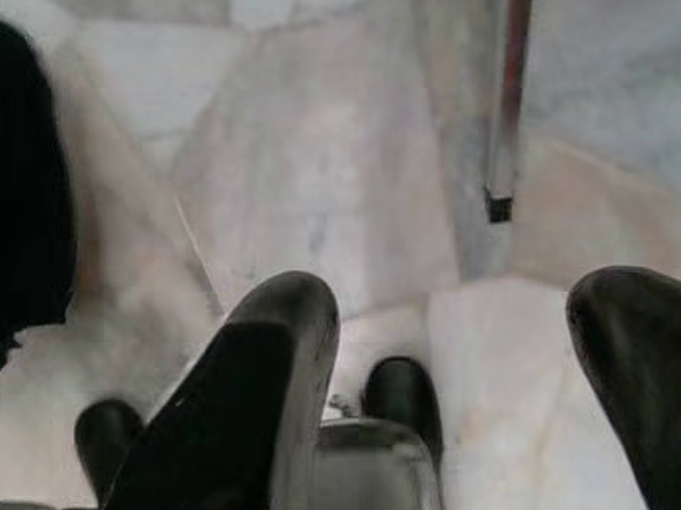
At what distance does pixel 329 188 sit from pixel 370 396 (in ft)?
0.71

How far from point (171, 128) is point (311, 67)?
164 mm

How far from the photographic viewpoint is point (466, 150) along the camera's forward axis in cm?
66.9

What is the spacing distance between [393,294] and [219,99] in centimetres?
28.0

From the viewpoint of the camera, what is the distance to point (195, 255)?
0.67 metres

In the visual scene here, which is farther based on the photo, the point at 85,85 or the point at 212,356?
the point at 85,85

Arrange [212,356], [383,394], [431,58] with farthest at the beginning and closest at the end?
[431,58]
[383,394]
[212,356]

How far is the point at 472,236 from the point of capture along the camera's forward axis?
2.158 feet

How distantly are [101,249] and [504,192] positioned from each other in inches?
16.46

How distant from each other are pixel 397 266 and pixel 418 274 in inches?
0.89

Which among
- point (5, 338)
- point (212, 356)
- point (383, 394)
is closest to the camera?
point (212, 356)

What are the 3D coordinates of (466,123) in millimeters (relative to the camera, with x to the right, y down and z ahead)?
(133, -138, 673)

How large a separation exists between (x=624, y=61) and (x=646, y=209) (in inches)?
6.33

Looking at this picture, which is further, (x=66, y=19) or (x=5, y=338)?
(x=66, y=19)

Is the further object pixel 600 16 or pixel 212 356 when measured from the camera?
pixel 600 16

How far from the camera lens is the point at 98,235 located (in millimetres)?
681

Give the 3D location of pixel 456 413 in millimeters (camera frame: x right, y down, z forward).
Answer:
(117, 159, 639)

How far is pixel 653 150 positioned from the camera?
0.66m

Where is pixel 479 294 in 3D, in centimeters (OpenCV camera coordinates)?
(14.2, 4.0, 65.0)

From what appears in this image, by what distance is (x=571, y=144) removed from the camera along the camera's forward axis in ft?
2.17

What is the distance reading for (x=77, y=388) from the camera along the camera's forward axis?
66.0cm

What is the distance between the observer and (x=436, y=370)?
2.121 feet

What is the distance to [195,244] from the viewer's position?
0.68 metres
